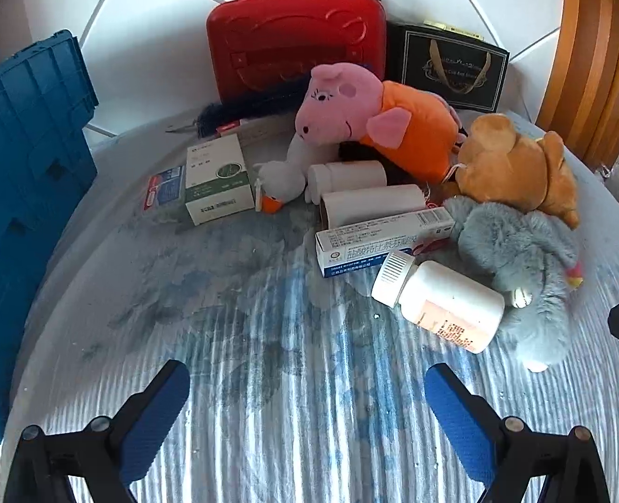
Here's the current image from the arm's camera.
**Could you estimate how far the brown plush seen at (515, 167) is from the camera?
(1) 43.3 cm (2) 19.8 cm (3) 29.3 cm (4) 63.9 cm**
(2) 19.8 cm

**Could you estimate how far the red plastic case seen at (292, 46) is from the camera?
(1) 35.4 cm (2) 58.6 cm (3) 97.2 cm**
(1) 35.4 cm

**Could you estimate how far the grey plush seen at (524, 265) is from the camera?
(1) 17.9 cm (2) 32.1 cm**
(1) 17.9 cm

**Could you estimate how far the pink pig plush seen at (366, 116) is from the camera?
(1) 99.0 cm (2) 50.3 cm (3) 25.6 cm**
(3) 25.6 cm

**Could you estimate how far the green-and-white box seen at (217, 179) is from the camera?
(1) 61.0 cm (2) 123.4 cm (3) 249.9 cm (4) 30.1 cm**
(4) 30.1 cm

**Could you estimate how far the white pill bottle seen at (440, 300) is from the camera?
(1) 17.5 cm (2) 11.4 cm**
(1) 17.5 cm

